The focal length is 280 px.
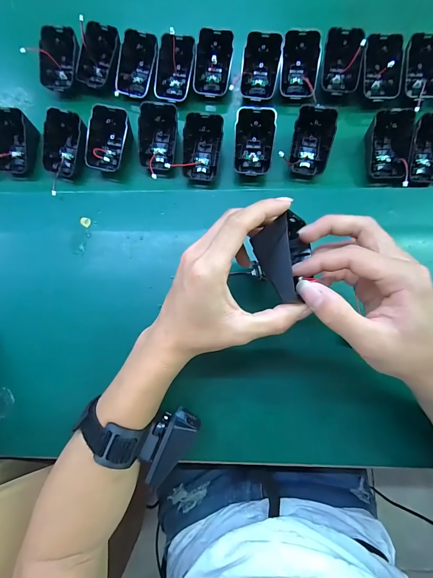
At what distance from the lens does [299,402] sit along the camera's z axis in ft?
1.016

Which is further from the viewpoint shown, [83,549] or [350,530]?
[350,530]

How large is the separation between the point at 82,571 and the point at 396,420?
0.977 ft

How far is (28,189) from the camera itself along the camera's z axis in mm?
356

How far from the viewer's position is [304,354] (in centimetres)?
31.9

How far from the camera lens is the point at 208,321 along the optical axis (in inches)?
8.23

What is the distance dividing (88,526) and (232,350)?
7.98 inches

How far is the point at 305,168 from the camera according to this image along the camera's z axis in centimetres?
34.2

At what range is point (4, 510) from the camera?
0.274 meters

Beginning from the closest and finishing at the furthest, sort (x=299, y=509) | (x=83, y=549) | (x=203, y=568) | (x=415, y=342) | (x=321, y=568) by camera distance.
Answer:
1. (x=415, y=342)
2. (x=83, y=549)
3. (x=321, y=568)
4. (x=203, y=568)
5. (x=299, y=509)

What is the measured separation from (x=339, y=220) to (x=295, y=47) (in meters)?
0.272

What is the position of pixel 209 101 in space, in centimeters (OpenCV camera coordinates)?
(-0.9, -24.2, 36.9)

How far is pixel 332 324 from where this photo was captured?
0.197 meters

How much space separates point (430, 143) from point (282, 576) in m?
0.494

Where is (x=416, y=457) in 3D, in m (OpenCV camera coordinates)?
(0.175, 0.147, 0.248)

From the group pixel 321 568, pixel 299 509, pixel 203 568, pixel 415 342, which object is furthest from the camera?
pixel 299 509

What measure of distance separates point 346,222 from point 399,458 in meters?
0.217

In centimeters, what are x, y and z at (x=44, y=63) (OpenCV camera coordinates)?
(-21.4, -28.1, 35.4)

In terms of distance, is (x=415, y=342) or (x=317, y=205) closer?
(x=415, y=342)

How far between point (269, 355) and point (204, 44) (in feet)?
1.256

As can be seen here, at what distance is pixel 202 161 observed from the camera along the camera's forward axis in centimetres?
33.6

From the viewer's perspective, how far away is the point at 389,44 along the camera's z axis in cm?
33.5

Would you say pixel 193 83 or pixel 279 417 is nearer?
pixel 279 417
